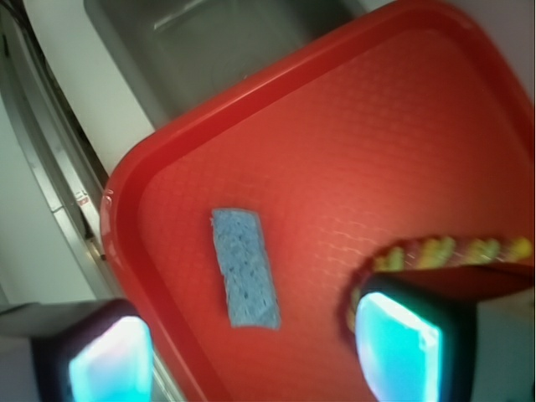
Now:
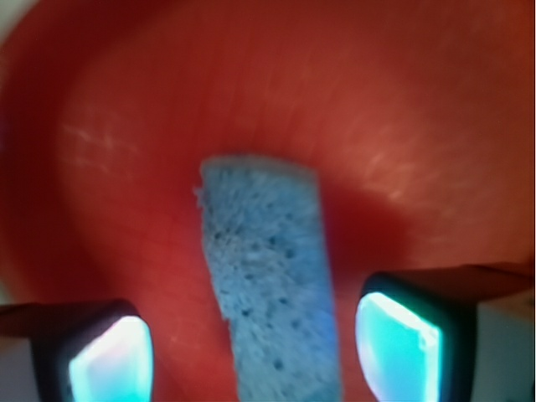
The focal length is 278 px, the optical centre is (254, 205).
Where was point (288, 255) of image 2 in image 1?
[246, 242]
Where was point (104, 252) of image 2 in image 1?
[160, 259]
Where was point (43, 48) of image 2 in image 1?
[142, 165]
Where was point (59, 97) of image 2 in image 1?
[145, 185]
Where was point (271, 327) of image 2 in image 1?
[241, 275]
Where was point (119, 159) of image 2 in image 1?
[171, 213]
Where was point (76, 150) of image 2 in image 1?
[150, 209]
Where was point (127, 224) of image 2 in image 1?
[173, 244]
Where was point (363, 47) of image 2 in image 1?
[275, 163]
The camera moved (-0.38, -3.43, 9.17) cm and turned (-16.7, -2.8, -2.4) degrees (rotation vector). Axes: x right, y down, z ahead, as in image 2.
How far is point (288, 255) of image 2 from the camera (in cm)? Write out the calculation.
Same point in image 1: (246, 242)
Lens distortion: small
Corrected for the turn = (246, 242) rotated by (16.7, 2.8, 2.4) degrees = (260, 160)
Shift in y = 160 - 255 = -95 px
Pixels from centre = 160 - 205 = -45 px
Depth = (focal length * move down - pixels from centre * move ahead) / shift = (278 * (-3.43) - (-45) * 9.17) / (-95) = (-953.54 - (-412.65)) / (-95) = -540.89 / (-95) = 5.7 cm
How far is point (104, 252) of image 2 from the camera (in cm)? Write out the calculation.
Same point in image 1: (160, 259)
Lens distortion: small
Corrected for the turn = (160, 259) rotated by (16.7, 2.8, 2.4) degrees = (176, 173)
Shift in y = 173 - 252 = -79 px
Pixels from centre = 173 - 205 = -32 px
Depth = (focal length * move down - pixels from centre * move ahead) / shift = (278 * (-3.43) - (-32) * 9.17) / (-79) = (-953.54 - (-293.44)) / (-79) = -660.1 / (-79) = 8.4 cm
